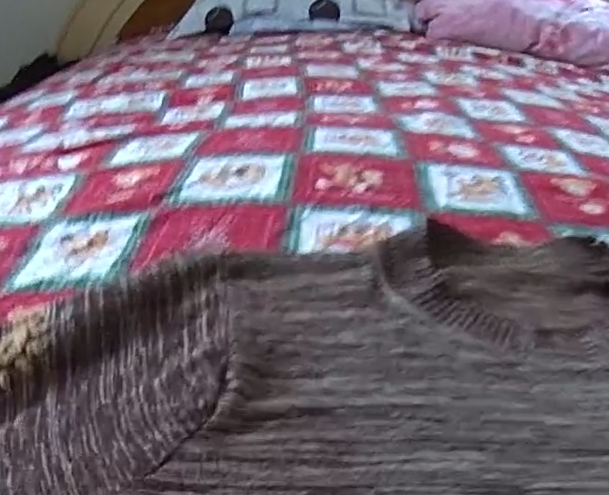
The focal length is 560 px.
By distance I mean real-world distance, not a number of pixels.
1. Distance, the point at [302, 243] to the point at [269, 112]?
35.4 cm
2. Compute the depth of the point at [269, 112] in camera coordinates.
66.4 cm
3. nearer the camera? the point at [302, 243] or the point at [205, 393]
The point at [205, 393]
4. Where along the depth axis is the point at [484, 295], counting from the camera?
28.9 cm
5. Would the point at [224, 164] be more than 20 cm from the camera in this shot? True or false?
True
6. depth check: the point at [193, 313] vs the point at [562, 436], which is farther
The point at [193, 313]
7. For the log: distance between the point at [224, 164] and the point at [562, 436]?
34.8 cm
